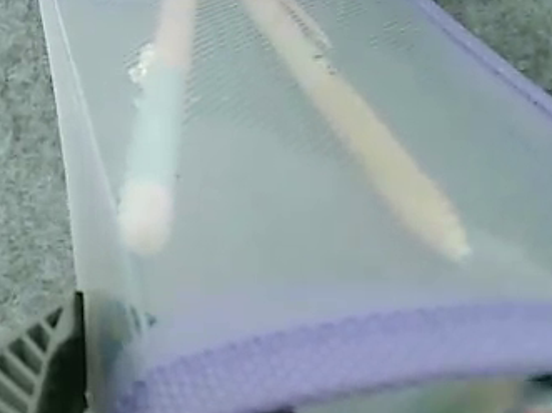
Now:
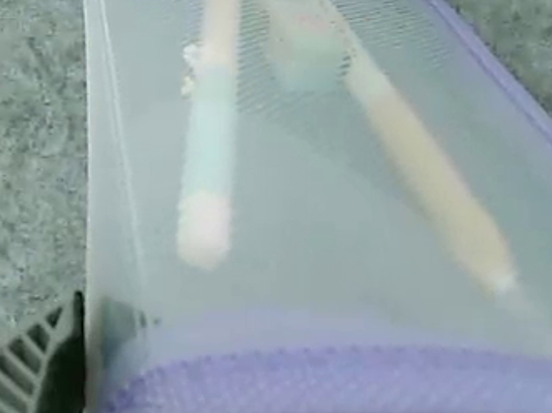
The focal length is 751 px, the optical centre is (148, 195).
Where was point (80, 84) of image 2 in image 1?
[22, 85]
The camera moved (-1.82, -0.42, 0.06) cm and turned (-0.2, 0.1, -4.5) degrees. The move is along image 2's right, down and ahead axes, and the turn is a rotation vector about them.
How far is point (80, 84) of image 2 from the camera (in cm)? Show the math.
Match in image 1: (22, 85)
Lens distortion: small
Without the rotation = (22, 85) rotated by (0.2, -0.1, 4.5) degrees = (30, 73)
Parallax in x = 30 - 80 = -50 px
Pixels from centre = 30 - 148 = -118 px
Depth = (focal length * move right - pixels from centre * move ahead) / parallax = (751 * (-1.82) - (-118) * 0.06) / (-50) = (-1366.82 - (-7.08)) / (-50) = -1359.74 / (-50) = 27.2 cm
